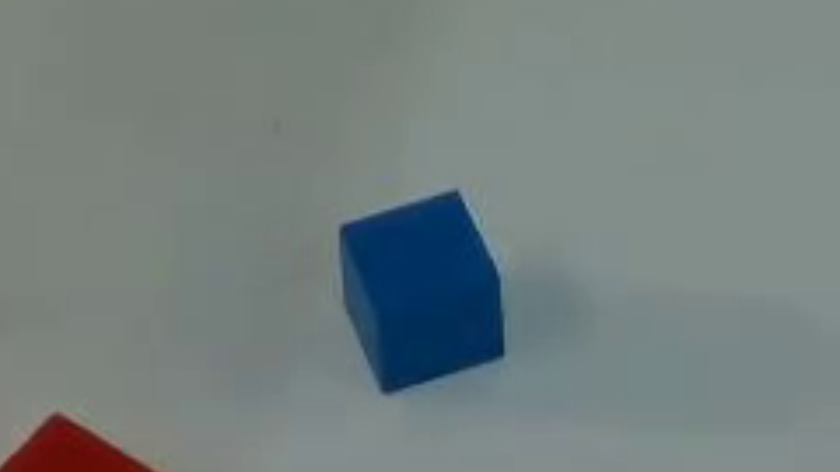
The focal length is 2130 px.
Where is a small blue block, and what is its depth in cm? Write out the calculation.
Position in the image: (425, 298)
Edge pixels: (396, 207), (447, 371)
Apparent size = √((447 - 396)² + (371 - 207)²) = 172 px
Physical size ≈ 3.9 cm
Depth = focal length · physical size / apparent size = 2130 · 3.9 / 172 = 48.3 cm
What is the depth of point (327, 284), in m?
0.501
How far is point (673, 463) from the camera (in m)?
0.465
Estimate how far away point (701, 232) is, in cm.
50.6
